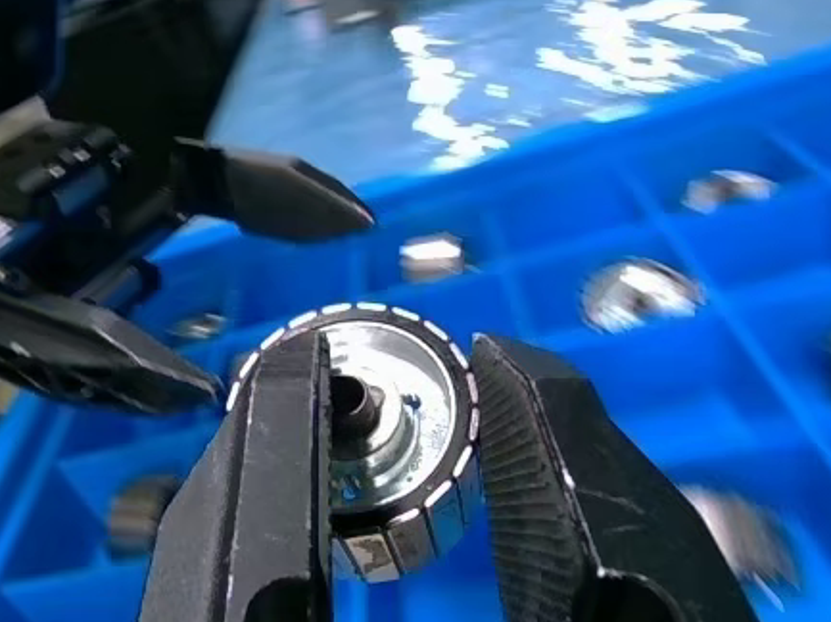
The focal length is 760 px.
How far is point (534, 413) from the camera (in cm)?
7.6
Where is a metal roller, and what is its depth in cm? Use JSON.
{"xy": [405, 413], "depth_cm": 9.9}
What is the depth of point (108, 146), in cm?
21.3
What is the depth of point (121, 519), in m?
0.222
